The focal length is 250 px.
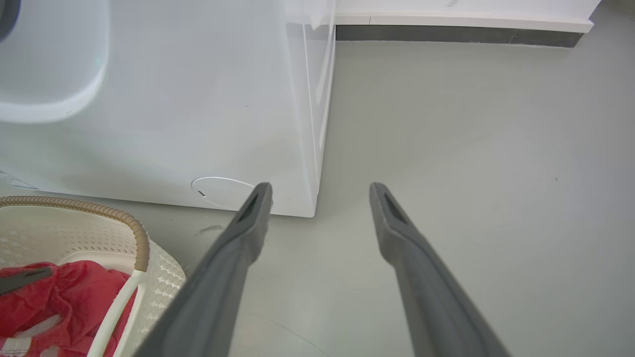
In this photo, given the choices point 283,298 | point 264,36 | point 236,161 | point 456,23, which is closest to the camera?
point 264,36

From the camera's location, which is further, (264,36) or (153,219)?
(153,219)

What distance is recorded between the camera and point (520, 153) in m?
0.47

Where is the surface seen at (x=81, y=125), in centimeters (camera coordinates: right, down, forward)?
(-25.3, -5.3, 25.7)

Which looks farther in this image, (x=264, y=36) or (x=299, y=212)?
(x=299, y=212)

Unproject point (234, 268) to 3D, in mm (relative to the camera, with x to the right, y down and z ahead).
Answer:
(-24, 28, 72)

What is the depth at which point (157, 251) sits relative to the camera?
0.29 metres

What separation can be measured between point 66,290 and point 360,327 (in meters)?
0.41

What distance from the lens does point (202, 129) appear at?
240 mm

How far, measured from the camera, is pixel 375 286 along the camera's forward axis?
1.193 ft

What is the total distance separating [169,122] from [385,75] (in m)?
0.57

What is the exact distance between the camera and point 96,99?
22.1cm

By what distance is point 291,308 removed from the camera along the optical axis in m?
0.36

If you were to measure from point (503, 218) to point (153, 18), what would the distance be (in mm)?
518

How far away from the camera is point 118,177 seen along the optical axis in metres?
0.35

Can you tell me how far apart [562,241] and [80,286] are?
2.373ft

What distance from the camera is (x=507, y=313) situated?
326mm
